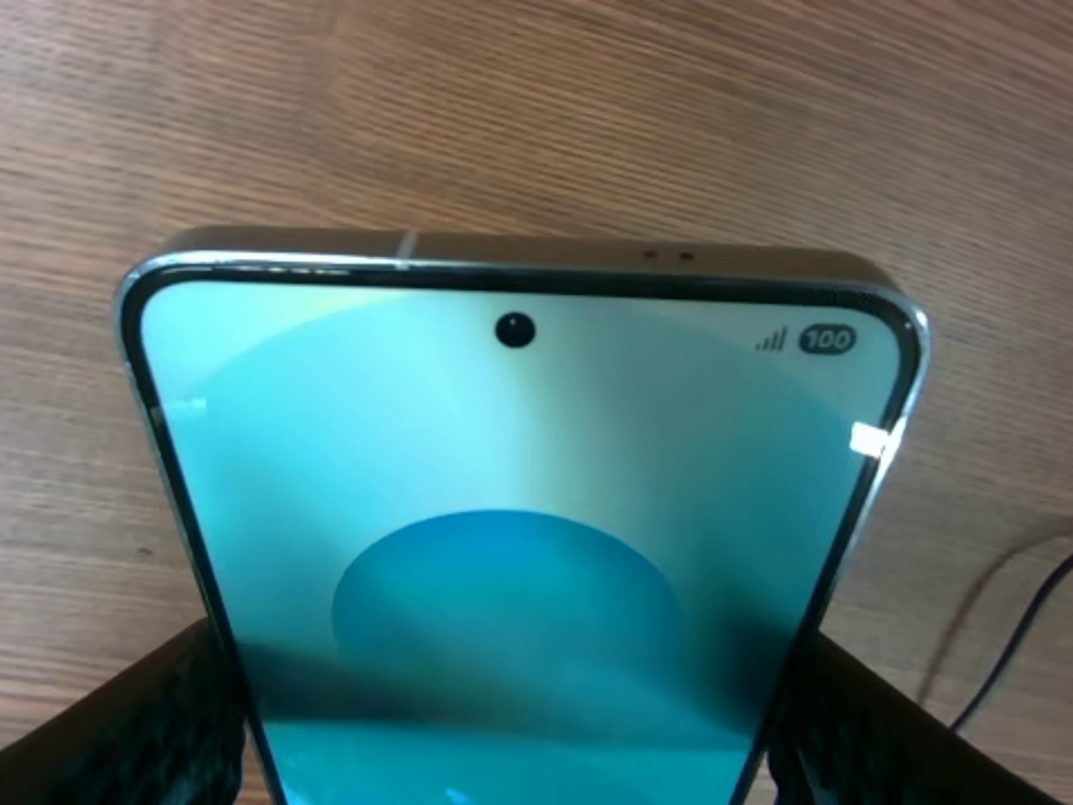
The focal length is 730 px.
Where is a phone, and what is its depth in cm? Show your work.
Pixel: (524, 446)
Opposite edges: (177, 516), (863, 516)
Size in the image = 863 − 177 = 686 px
Actual size ≈ 7.2 cm
Depth = focal length × actual size ÷ size in the image = 730 × 7.2 ÷ 686 = 7.7 cm
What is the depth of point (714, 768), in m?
0.098
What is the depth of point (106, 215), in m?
0.188
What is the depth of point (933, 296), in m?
0.235
